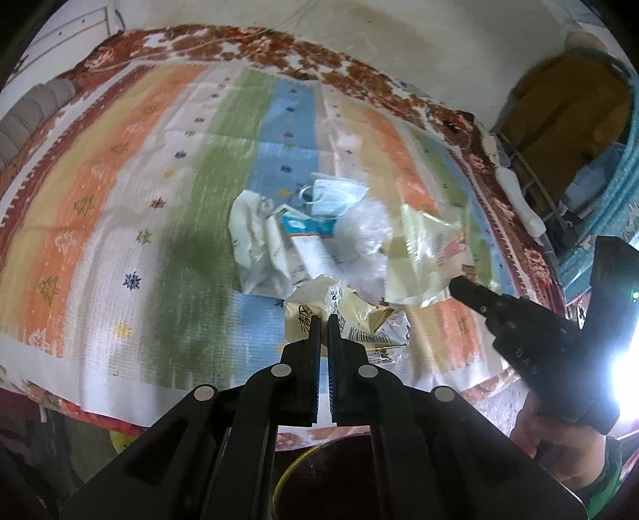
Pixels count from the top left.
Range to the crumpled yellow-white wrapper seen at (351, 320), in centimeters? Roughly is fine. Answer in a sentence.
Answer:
From the lens, the crumpled yellow-white wrapper seen at (351, 320) is about 14 cm away.
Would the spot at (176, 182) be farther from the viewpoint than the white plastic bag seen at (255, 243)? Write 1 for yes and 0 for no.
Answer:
1
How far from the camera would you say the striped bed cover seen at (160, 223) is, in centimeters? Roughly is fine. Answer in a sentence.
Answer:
Looking through the camera, the striped bed cover seen at (160, 223) is about 26 cm away.
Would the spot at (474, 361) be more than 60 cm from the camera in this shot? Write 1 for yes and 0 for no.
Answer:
0
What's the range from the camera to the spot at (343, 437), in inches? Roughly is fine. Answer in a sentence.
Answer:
From the lens, the spot at (343, 437) is about 10 in away.
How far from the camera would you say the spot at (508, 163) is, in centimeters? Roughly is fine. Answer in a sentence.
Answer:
From the viewpoint of this photo, the spot at (508, 163) is 93 cm away.
